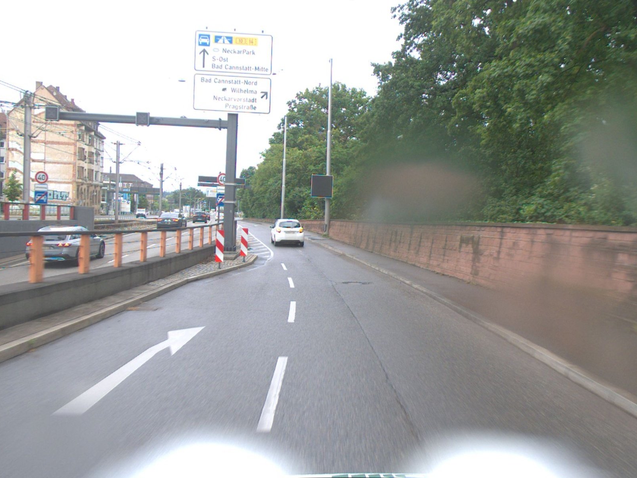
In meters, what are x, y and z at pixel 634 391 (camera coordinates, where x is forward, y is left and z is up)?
(6.55, -3.28, -1.51)

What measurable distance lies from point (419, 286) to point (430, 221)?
8.26 m

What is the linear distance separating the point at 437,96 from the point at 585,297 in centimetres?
2750

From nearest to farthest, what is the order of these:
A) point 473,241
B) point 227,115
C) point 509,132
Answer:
point 473,241, point 509,132, point 227,115

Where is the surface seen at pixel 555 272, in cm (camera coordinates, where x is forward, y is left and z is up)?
(1284, -480, -65)

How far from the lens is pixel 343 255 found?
103 feet

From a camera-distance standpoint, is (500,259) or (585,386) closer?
(585,386)

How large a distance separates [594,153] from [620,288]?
587 cm

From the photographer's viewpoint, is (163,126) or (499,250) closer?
(499,250)

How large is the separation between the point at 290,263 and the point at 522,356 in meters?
18.7

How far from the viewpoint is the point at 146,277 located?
51.1 feet

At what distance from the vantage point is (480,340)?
10.3m

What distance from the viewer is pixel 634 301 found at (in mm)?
9931

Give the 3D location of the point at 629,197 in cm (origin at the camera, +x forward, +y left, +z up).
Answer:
(1240, -613, 77)

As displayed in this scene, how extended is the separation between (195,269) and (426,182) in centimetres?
1023

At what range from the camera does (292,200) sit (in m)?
74.2

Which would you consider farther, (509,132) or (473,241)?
(509,132)

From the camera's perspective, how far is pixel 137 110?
83.0 ft

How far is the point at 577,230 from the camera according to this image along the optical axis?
45.8 feet

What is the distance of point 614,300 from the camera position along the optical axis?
413 inches

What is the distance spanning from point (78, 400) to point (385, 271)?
16.8 meters

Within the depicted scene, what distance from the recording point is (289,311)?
529 inches

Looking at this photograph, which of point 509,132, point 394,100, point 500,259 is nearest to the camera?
point 500,259
